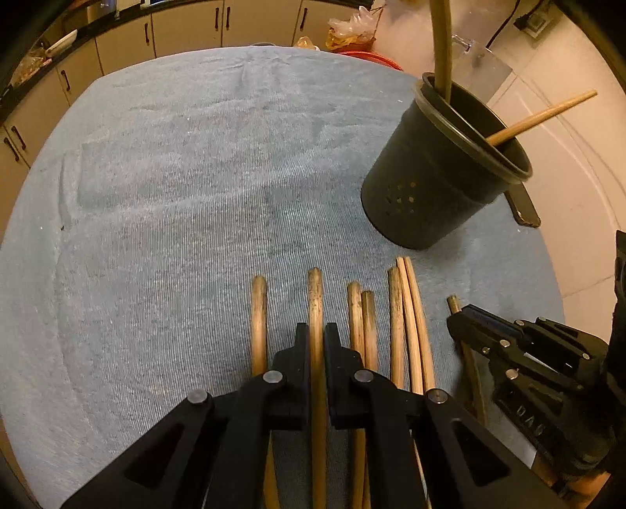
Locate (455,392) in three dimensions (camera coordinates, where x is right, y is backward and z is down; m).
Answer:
(0.106, -0.138, 0.091)

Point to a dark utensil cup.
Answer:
[438,176]

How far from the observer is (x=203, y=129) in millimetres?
170

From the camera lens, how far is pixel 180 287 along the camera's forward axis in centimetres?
12.7

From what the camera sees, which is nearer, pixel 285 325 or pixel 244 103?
pixel 285 325

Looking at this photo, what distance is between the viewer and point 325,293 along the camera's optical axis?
0.473 ft

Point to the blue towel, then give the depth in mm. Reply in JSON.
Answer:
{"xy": [176, 195], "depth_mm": 145}

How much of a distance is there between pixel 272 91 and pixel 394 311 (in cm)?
24.7

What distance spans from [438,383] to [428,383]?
2.7 centimetres

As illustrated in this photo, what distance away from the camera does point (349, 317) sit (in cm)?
14.3

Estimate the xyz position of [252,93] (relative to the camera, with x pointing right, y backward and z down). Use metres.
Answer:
(-0.063, -0.199, -0.185)

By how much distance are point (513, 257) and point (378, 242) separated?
189 millimetres

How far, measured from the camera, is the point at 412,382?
0.410 feet

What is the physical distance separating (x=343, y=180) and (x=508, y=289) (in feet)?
0.66

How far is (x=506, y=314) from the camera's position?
6.88 inches

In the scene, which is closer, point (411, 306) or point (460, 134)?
point (460, 134)

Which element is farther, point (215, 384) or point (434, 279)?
point (434, 279)

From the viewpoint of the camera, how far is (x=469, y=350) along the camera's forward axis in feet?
0.48

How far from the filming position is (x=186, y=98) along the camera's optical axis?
0.598 ft
